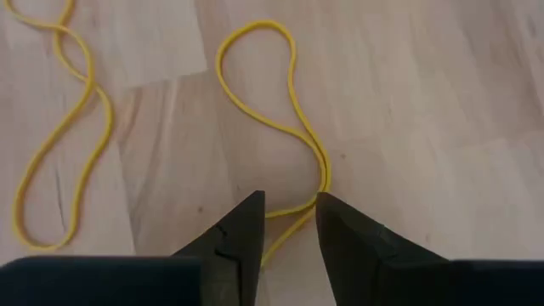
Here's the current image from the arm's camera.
1. Does the spot at pixel <94, 241> lie beyond 4.9 centimetres of the camera? Reply YES or NO.
YES
2. For this image, is the spot at pixel <84, 103> less than 20 centimetres away from the camera? Reply YES or NO.
YES
3. Which one's further back, the spot at pixel <49, 214> or the spot at pixel <233, 236>?
the spot at pixel <49, 214>
4. Could you estimate how far the spot at pixel <199, 210> is from the camera in cm? No need to be exact.
12 centimetres
5. distance camera the spot at pixel <234, 16>
In cm, please. No need to be exact.
13 centimetres
